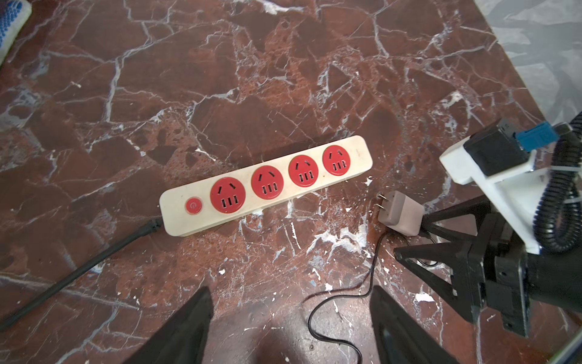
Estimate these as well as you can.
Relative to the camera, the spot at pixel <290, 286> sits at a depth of 240mm.
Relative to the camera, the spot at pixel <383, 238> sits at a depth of 275mm.
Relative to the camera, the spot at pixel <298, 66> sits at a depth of 307mm.
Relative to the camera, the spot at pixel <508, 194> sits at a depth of 157mm.
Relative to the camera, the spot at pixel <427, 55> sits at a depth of 364mm.
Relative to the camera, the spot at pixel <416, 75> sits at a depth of 349mm.
